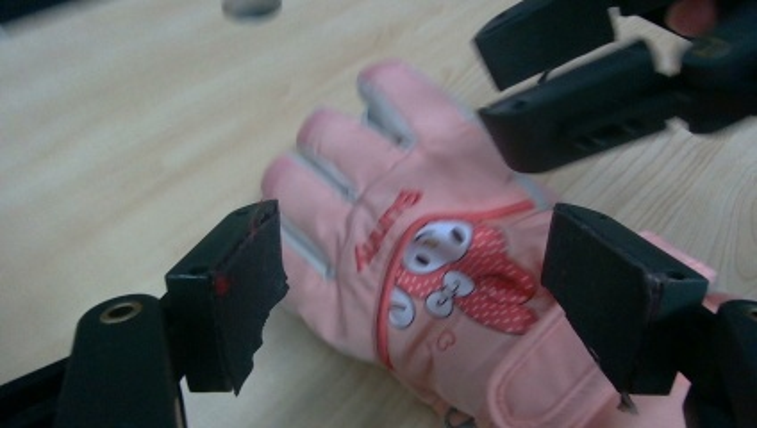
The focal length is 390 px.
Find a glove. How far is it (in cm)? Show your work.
Location: (416, 222)
Edges: (368, 360), (541, 187)
Span in the image = √((541 - 368)² + (360 - 187)²) = 245 px
Actual span ≈ 8.7 cm
Depth = focal length × actual span / span in the image = 390 × 8.7 / 245 = 13.8 cm
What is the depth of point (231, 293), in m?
0.071
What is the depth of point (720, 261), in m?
0.220
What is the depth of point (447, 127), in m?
0.141
